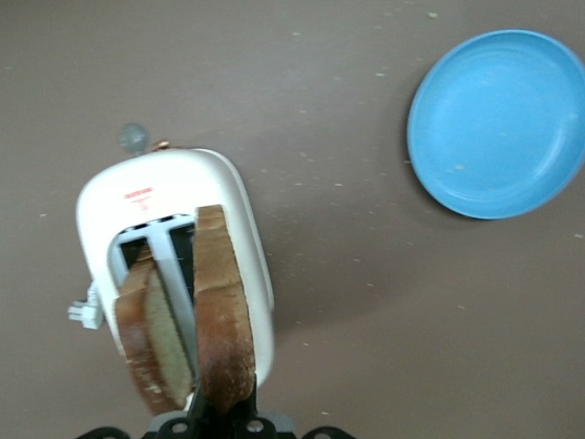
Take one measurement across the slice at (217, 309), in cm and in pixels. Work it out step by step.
Actual size ≈ 1.7 cm
Edge pixels: (196, 311), (247, 308)
Size in pixels = sqrt((247 - 196)^2 + (311 - 308)^2) = 51 px
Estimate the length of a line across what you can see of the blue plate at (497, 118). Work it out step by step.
Actual size ≈ 19.6 cm
Edge pixels: (496, 32), (496, 217)
Size in pixels = 217 - 32 = 185 px
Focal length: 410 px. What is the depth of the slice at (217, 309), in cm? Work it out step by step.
Depth = focal length * actual size / size in pixels = 410 * 1.7 / 51 = 13.7 cm
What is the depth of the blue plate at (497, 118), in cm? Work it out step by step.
Depth = focal length * actual size / size in pixels = 410 * 19.6 / 185 = 43.4 cm
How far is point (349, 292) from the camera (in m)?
0.495
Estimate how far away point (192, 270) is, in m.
0.339
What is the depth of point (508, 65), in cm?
43.6
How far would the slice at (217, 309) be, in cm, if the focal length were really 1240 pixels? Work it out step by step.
Depth = focal length * actual size / size in pixels = 1240 * 1.7 / 51 = 41.3 cm
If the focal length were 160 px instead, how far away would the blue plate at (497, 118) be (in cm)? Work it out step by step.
Depth = focal length * actual size / size in pixels = 160 * 19.6 / 185 = 17.0 cm
